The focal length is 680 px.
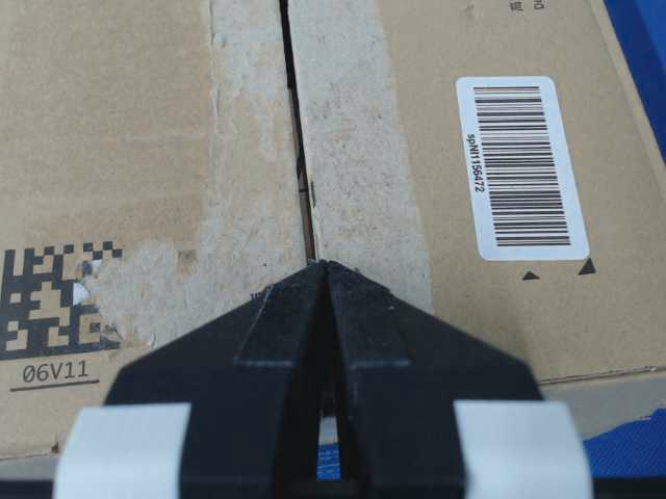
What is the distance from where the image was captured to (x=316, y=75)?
0.21 metres

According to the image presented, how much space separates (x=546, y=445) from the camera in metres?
0.08

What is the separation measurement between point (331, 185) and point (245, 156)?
0.097 ft

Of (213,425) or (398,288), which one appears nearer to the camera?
(213,425)

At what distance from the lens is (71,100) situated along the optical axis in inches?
8.32

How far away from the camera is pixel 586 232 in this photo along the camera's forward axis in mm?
188

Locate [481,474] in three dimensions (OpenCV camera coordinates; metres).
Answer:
(0.017, 0.025, 0.077)

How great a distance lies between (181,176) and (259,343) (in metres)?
0.11

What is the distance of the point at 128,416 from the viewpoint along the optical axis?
0.08 meters

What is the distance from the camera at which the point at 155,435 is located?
0.08 meters

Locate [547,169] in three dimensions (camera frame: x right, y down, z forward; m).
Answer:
(0.064, -0.026, 0.197)

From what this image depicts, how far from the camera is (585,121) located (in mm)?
205

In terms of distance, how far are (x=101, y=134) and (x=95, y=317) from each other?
6.0 centimetres

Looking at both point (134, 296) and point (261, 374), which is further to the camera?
point (134, 296)

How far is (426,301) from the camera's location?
0.584 ft

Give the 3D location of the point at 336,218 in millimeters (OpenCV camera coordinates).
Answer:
(2, -11, 189)

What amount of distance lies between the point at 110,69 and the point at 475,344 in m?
0.16

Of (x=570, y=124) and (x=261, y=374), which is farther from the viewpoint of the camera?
(x=570, y=124)

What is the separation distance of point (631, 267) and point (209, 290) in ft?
0.38

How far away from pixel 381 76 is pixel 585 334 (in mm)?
99

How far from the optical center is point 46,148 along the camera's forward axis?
0.667 feet
